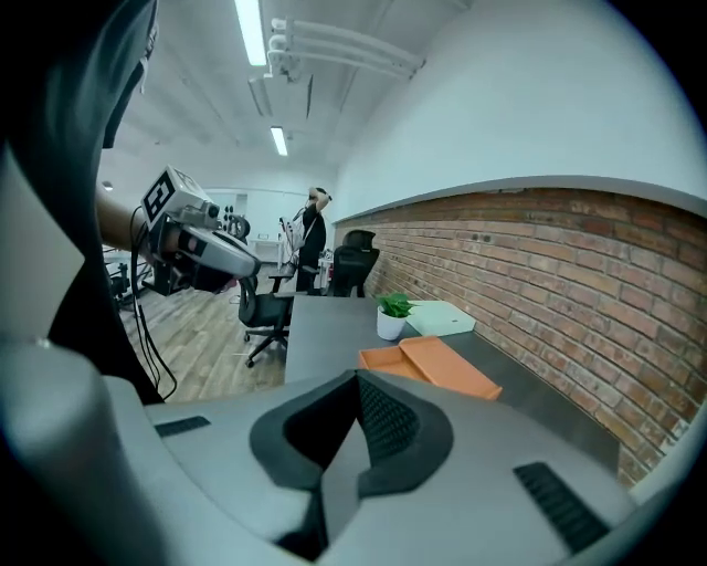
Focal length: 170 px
**Question:** If I'm looking through this camera, how far away is the person at (314, 239), in feet? Just the number.
**Answer:** 6.4

**Question:** camera to the point at (250, 167) distance pls
Give it in feet. Just the number.
**Answer:** 11.0

**Question:** What's the as-the-crow-flies distance from the point at (348, 262) to the person at (314, 239), in feet? Just the number.
**Answer:** 2.5

**Question:** From the box at (432, 366), how far is the point at (314, 167), in feet? Just the number.
**Answer:** 16.1

**Question:** In the actual world, the point at (369, 354) is how far from the point at (250, 167), in feet? Just the number.
**Answer:** 17.0

